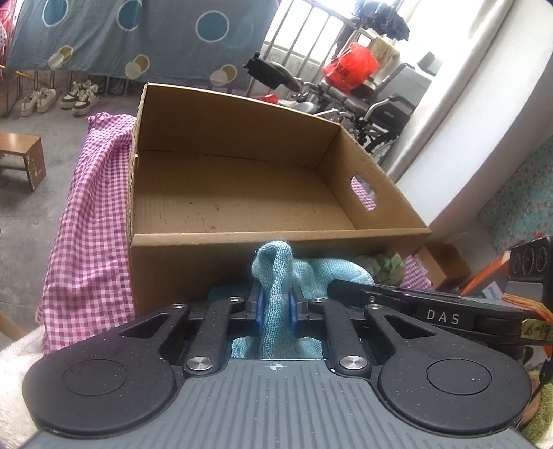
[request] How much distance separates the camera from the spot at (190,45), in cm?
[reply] 119 cm
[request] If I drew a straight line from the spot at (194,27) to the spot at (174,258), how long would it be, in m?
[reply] 1.57 m
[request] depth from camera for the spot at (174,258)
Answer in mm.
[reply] 154 mm
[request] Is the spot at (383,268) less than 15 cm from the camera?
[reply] No
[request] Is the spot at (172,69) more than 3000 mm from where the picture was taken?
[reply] No
